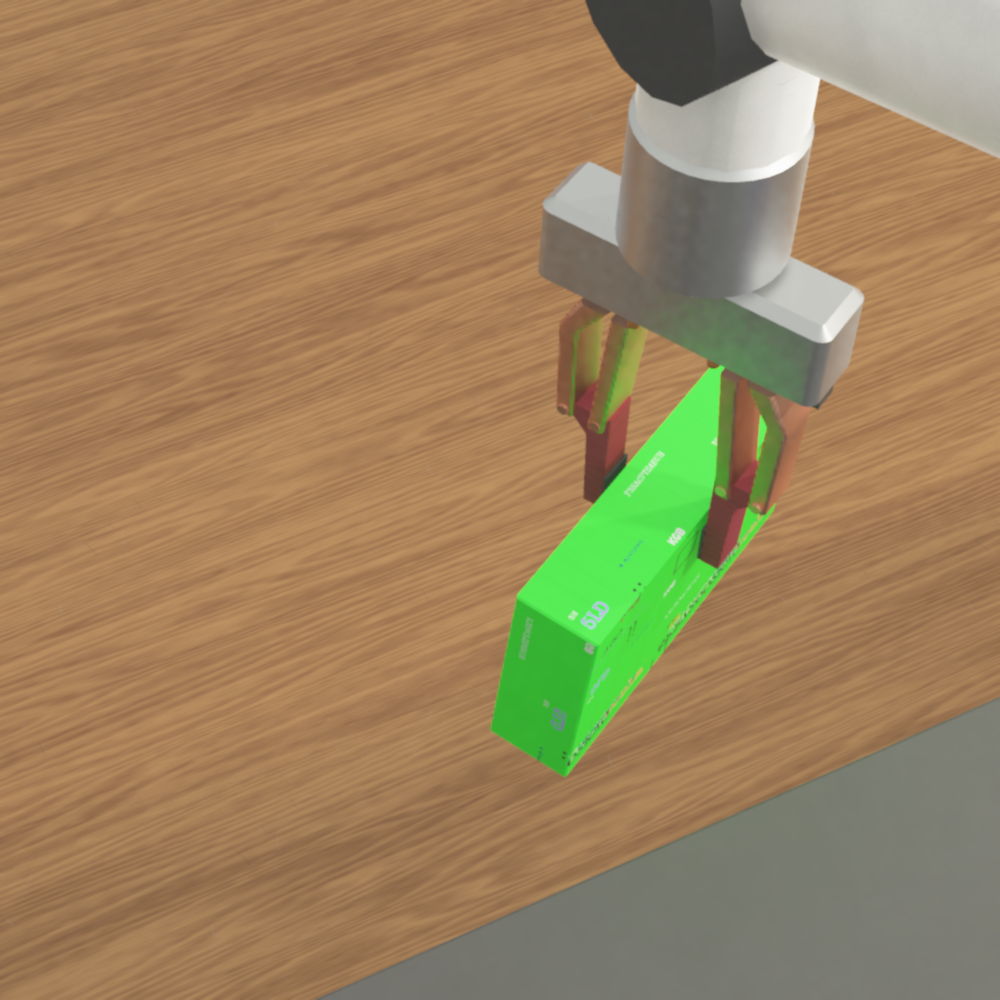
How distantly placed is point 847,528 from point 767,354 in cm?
147.6

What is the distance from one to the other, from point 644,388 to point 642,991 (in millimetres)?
1491

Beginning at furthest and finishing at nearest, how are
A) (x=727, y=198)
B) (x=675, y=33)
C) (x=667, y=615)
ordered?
(x=667, y=615) → (x=727, y=198) → (x=675, y=33)

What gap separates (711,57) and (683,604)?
1.078ft

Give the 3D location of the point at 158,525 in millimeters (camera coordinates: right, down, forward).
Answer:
(-328, 24, 2316)

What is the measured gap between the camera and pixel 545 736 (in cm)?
96.1

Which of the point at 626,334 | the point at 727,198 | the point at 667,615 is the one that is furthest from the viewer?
the point at 667,615

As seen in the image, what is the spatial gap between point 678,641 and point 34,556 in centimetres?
61.5

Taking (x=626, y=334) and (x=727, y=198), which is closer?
(x=727, y=198)

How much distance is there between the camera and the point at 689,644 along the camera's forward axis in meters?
2.220

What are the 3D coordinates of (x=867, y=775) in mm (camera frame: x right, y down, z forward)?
(156, 117, 1027)

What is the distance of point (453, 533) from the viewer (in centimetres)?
230.6

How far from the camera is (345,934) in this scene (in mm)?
2034

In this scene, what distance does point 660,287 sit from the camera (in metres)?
0.860

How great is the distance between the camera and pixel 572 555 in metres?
0.923

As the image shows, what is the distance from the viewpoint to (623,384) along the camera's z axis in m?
0.931

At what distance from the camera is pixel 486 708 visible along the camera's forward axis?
7.145ft

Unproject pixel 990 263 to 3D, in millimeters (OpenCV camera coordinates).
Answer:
(513, -248, 2527)

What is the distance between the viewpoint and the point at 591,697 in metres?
0.937

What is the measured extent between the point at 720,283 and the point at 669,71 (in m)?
0.101

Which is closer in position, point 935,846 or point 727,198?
point 727,198

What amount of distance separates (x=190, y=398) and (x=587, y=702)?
1533 mm
